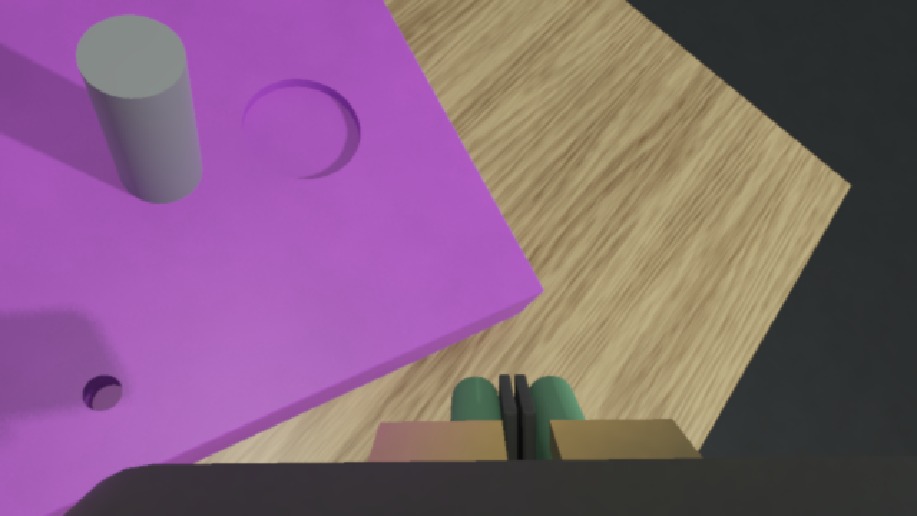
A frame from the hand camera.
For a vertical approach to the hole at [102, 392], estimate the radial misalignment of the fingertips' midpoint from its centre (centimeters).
10.6

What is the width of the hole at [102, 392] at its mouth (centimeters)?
1.2

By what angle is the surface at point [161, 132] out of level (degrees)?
90

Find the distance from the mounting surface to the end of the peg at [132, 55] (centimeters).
6.6

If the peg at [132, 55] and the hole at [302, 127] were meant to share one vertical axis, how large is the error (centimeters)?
5.5

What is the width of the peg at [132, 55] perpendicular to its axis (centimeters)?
2.9

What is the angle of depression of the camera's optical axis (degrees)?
63

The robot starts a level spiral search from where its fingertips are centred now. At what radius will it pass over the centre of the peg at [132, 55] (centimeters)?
14.5

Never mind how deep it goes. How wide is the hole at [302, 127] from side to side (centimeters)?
4.7

